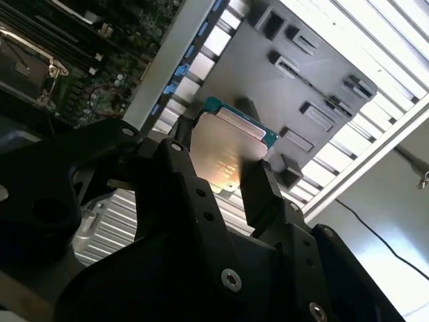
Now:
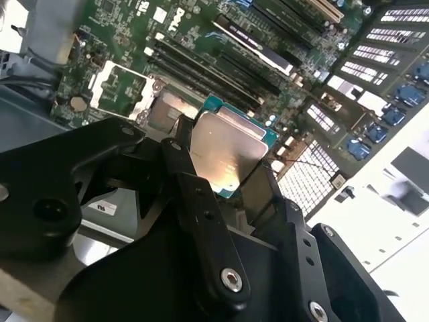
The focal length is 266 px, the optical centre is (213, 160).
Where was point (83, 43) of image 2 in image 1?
out of view
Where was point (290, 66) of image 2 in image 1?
[93, 15]
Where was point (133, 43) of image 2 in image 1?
out of view
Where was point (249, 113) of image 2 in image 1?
[90, 69]
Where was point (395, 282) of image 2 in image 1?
hidden
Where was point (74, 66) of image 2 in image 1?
out of view
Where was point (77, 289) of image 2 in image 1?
on the gripper
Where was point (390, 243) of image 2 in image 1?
hidden
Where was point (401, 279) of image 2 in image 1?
hidden
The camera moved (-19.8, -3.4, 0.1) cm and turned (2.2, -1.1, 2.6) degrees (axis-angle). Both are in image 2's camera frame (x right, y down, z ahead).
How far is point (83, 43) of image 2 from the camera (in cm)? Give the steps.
Same point in image 1: out of view, so can't triangulate
Depth by eye ~ 31.0 cm
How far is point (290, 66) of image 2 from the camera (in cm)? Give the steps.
Same point in image 1: (93, 15)
Lens distortion: small
With the camera's turn undone = (93, 15) rotated by (-2.2, 1.1, -2.6) degrees = (95, 34)
Shift in x = 95 - 290 = -195 px
Pixels from centre = 95 - 213 = -118 px
Depth = (focal length * move right - pixels from centre * move ahead) / shift = (266 * (-19.8) - (-118) * 0.1) / (-195) = (-5266.8 - (-11.8)) / (-195) = -5255 / (-195) = 26.9 cm
